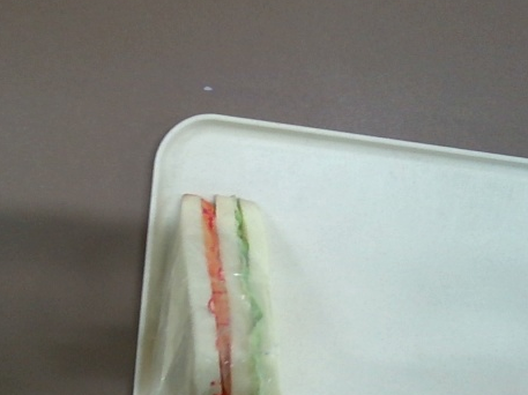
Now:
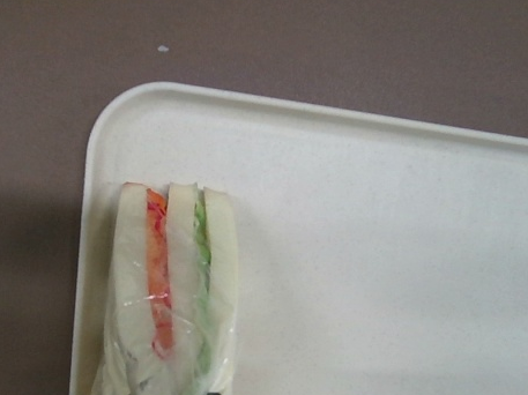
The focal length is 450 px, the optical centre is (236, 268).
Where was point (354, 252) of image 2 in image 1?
[350, 238]
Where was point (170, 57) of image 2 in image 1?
[213, 94]
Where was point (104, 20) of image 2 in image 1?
[165, 69]
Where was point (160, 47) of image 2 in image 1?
[205, 88]
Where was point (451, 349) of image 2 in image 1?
[426, 313]
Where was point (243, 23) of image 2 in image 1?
[266, 69]
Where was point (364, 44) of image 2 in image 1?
[356, 82]
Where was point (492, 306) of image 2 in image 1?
[458, 280]
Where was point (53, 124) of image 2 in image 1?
[127, 144]
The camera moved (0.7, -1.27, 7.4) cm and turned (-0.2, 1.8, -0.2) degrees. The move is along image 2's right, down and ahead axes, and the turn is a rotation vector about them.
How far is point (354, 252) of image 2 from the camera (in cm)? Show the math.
In image 1: (350, 238)
Lens distortion: small
With the camera's turn undone = (350, 238) rotated by (0.2, -1.8, 0.2) degrees = (335, 237)
Shift in x = 335 - 354 = -19 px
Pixels from centre = 335 - 236 = 99 px
Depth = (focal length × move right - pixels from centre × move ahead) / shift = (450 × 0.7 - 99 × 7.4) / (-19) = (315 - 732.6) / (-19) = -417.6 / (-19) = 22.0 cm
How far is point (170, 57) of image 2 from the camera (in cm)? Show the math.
In image 1: (213, 94)
Lens distortion: small
With the camera's turn undone = (213, 94) rotated by (0.2, -1.8, 0.2) degrees = (199, 92)
Shift in y = 92 - 57 = 35 px
Pixels from centre = 92 - 268 = -176 px
Depth = (focal length × move down - pixels from centre × move ahead) / shift = (450 × (-1.27) - (-176) × 7.4) / 35 = (-571.5 - (-1302.4)) / 35 = 730.9 / 35 = 20.9 cm
